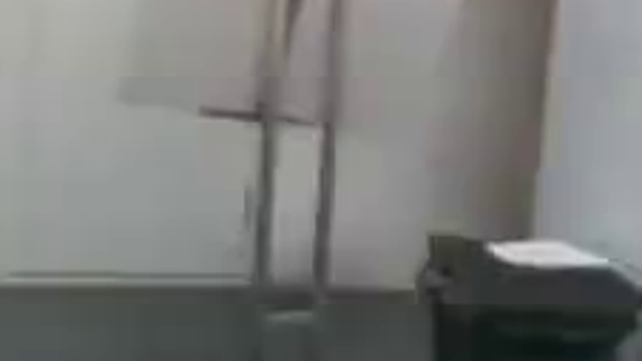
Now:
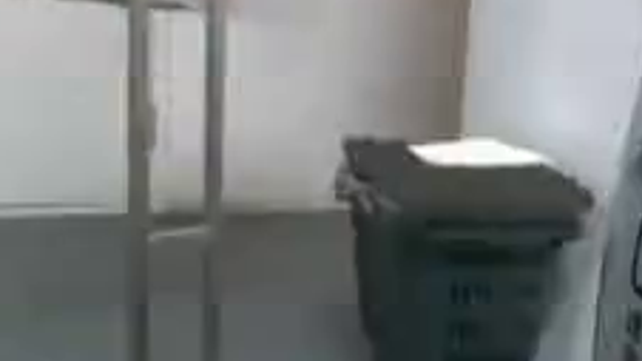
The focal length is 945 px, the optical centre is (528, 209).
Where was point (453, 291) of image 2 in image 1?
out of view
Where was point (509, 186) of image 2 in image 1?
[576, 285]
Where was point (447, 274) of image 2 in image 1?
out of view
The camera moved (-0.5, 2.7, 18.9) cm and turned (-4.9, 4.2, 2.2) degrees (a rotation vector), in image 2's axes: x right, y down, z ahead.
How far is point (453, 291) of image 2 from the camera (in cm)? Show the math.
Same point in image 1: out of view, so can't triangulate
Depth ≈ 168.5 cm
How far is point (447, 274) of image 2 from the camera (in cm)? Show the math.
Same point in image 1: out of view, so can't triangulate
Depth ≈ 166.8 cm
